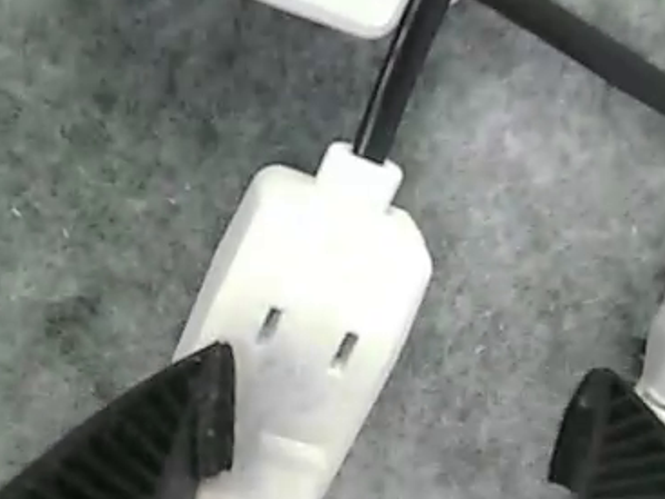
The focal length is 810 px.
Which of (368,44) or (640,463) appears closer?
(640,463)

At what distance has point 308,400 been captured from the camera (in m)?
0.12

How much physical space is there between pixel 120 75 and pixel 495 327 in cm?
7.5

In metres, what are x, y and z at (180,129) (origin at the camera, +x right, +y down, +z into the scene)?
(-0.024, -0.019, 0.126)

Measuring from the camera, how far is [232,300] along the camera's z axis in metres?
0.12

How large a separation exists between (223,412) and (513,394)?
0.188ft

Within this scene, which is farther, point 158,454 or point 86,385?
point 86,385

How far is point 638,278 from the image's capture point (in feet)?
0.46

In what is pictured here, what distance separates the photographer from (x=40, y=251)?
0.13 m

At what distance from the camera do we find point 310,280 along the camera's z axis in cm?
11.5

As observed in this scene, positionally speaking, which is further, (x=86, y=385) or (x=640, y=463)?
(x=86, y=385)

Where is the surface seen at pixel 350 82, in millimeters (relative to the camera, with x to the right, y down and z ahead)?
(3, -26, 126)

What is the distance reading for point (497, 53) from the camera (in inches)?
4.94

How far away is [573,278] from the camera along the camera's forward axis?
0.14m

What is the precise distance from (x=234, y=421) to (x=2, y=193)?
0.170 feet

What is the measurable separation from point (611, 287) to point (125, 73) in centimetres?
8.7

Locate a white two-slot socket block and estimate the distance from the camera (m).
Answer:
(307, 296), 0.116 m

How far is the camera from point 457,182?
13.3cm
